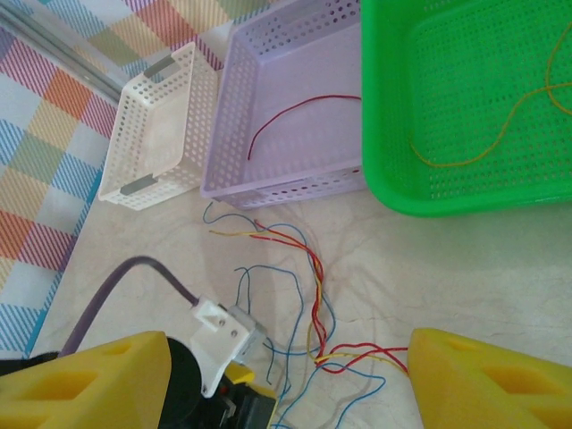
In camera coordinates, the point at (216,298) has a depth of 50.8 centimeters.
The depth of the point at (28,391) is 6.4 centimeters.
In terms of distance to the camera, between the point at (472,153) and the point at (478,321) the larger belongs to the point at (472,153).
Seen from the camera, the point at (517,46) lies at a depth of 41.2 centimeters.
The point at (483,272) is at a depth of 34.6 centimeters.
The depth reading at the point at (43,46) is 76.5 centimeters.
